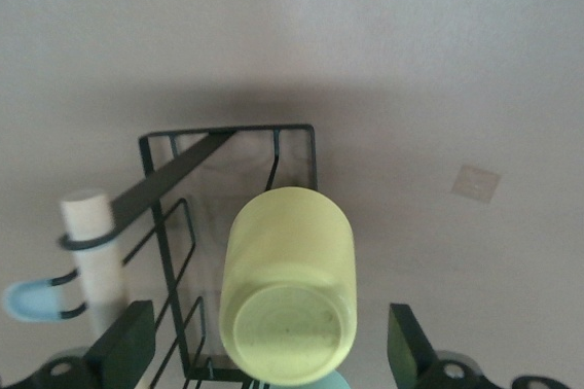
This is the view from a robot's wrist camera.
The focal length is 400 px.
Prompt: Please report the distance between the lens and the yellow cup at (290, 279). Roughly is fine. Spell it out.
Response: Six inches.

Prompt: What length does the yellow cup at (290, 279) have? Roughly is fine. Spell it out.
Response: Four inches.

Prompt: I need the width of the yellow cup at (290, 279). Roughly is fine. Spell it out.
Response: Two inches.

